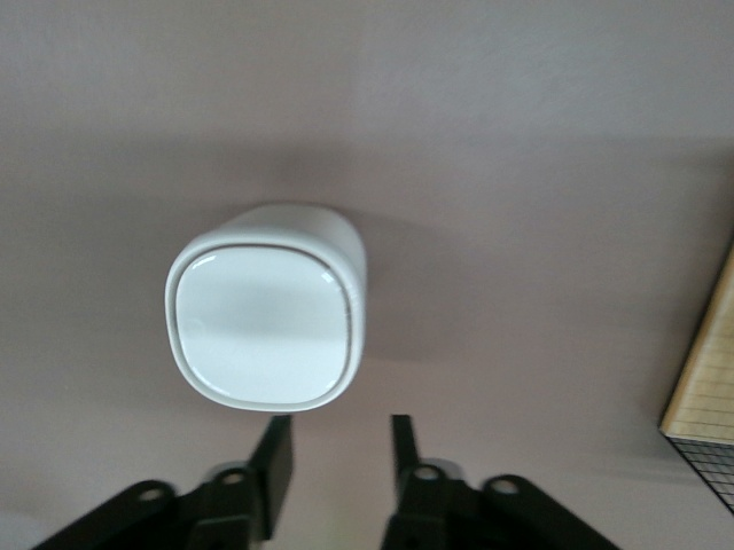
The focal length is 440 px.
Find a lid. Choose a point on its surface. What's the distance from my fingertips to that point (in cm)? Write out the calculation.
Where the fingertips would meet: at (344, 427), depth ≈ 15.5 cm
Lid: at (260, 337), depth ≈ 29.0 cm
Ahead = object depth - fingertip depth = 29.0 - 15.5 = 13.5 cm
Right of the fingertips ≈ -6.3 cm
Down from the fingertips ≈ -1.3 cm
Total distance = √(ahead² + right² + down²) = √(13.5² + (-6.3)² + (-1.3)²) = 15.0 cm
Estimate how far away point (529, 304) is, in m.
0.42
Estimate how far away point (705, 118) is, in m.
0.36
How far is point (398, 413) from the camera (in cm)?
47.3
